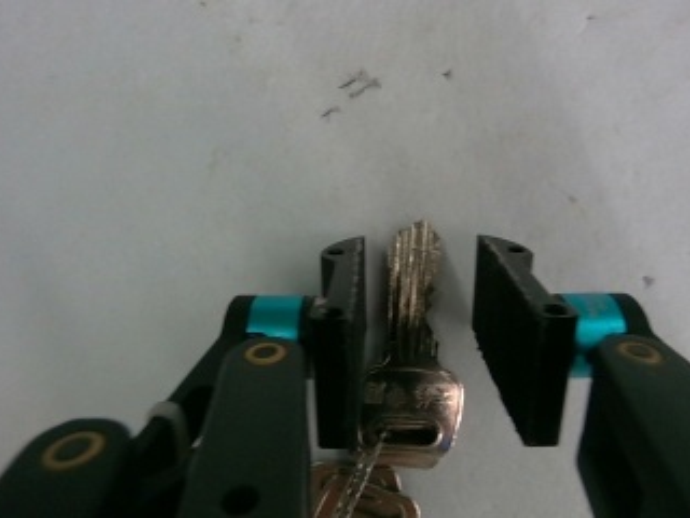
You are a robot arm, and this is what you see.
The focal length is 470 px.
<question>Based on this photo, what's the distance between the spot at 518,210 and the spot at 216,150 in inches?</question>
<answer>2.9 inches</answer>
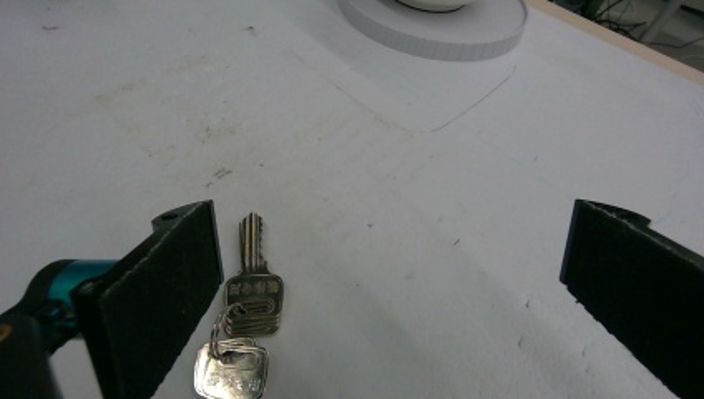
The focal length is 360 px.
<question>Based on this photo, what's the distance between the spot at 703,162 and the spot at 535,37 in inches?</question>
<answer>6.2 inches</answer>
